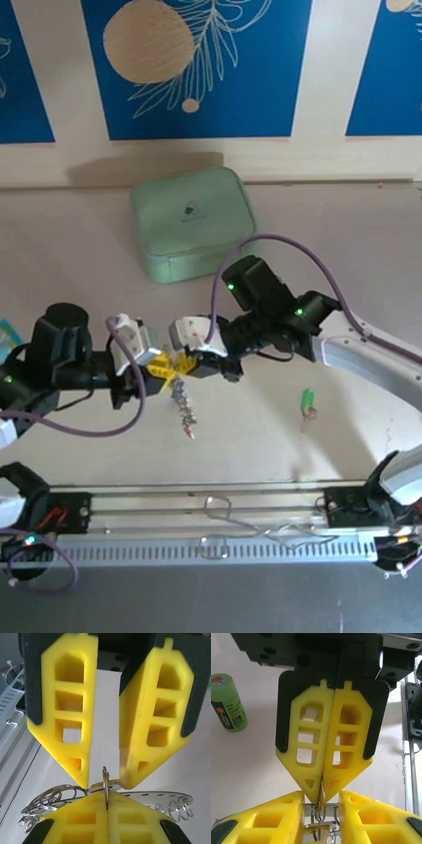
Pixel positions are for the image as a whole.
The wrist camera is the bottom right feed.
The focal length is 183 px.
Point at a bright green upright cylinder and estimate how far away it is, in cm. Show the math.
Location: (225, 702)
Edge pixels: (213, 674), (241, 730)
Span in the image = sqrt((241 - 213)^2 + (730 - 674)^2) = 63 px
Physical span ≈ 11.5 cm
Distance = focal length * physical span / span in the image = 183 * 11.5 / 63 = 33.4 cm
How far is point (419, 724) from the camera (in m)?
0.40
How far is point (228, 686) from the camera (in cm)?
30.3
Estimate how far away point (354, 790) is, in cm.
30.7
